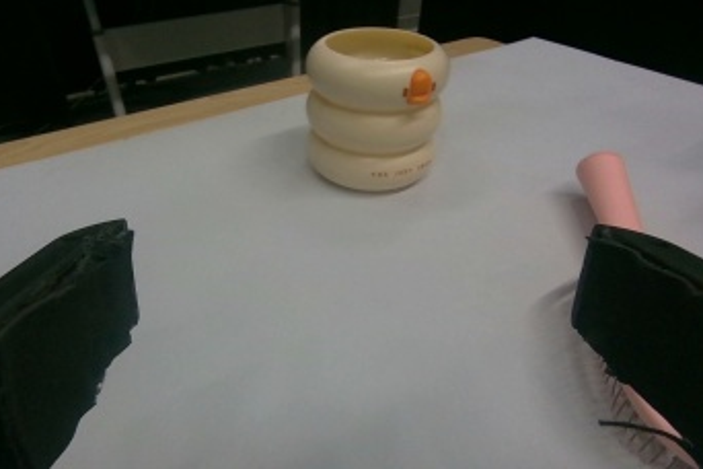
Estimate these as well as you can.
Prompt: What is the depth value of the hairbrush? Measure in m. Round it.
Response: Roughly 0.29 m.

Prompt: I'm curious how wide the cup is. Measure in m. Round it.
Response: About 0.10 m, judging by the image.

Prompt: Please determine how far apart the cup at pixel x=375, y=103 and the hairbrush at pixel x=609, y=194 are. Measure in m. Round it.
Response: Roughly 0.16 m.

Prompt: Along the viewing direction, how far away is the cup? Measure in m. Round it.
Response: Approximately 0.29 m.

